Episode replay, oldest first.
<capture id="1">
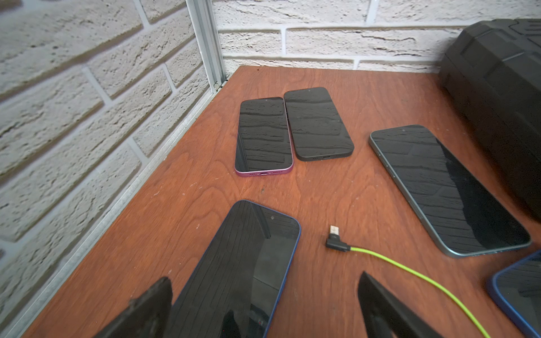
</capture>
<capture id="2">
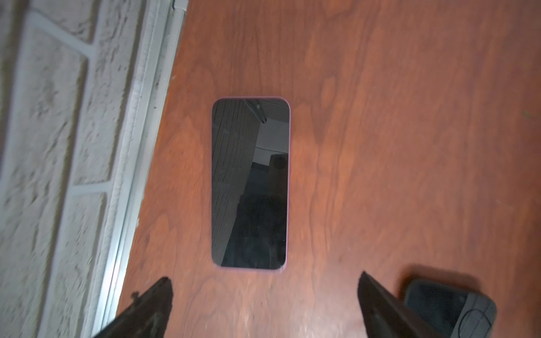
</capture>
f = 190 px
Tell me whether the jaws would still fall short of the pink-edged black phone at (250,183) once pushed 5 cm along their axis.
yes
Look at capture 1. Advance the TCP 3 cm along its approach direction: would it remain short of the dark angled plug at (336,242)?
yes
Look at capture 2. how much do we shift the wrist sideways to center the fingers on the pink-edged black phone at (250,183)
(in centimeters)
1.5 cm to the left
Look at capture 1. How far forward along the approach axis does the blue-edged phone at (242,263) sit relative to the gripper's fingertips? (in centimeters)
approx. 5.1 cm
